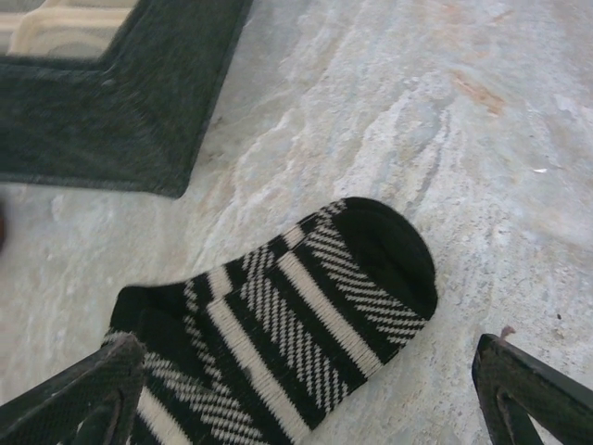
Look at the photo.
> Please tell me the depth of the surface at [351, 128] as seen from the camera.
0.268 metres.
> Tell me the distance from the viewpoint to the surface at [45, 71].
0.159 metres.
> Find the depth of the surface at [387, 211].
0.200 metres.
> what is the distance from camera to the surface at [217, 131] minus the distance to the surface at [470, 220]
0.046 metres.
